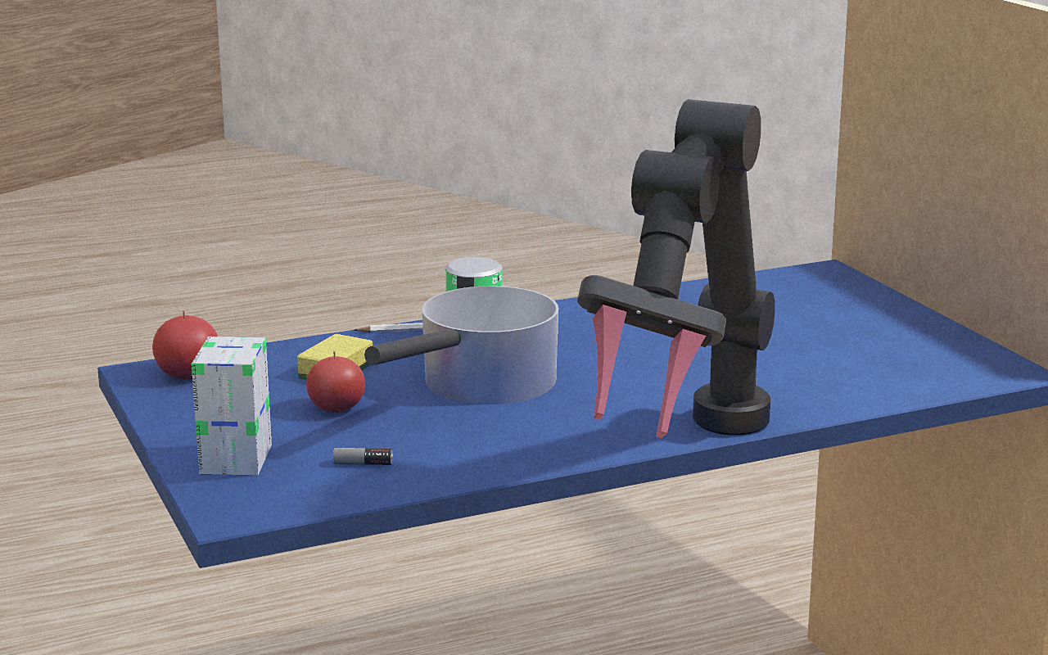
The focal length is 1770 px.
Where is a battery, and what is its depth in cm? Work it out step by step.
Pixel: (363, 456)
Opposite edges: (333, 455), (392, 456)
Size in pixels = √((392 − 333)² + (456 − 455)²) = 59 px
Physical size ≈ 6.6 cm
Distance = focal length × physical size / size in pixels = 1770 × 6.6 / 59 = 198.0 cm
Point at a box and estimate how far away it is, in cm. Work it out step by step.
Pixel: (232, 405)
Opposite edges: (227, 337), (235, 474)
Size in pixels = √((235 − 227)² + (474 − 337)²) = 137 px
Physical size ≈ 15.3 cm
Distance = focal length × physical size / size in pixels = 1770 × 15.3 / 137 = 197.7 cm
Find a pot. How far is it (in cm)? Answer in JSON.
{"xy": [483, 354], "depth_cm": 213.3}
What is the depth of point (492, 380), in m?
2.145
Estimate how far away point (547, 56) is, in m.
5.032
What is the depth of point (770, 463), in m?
3.574
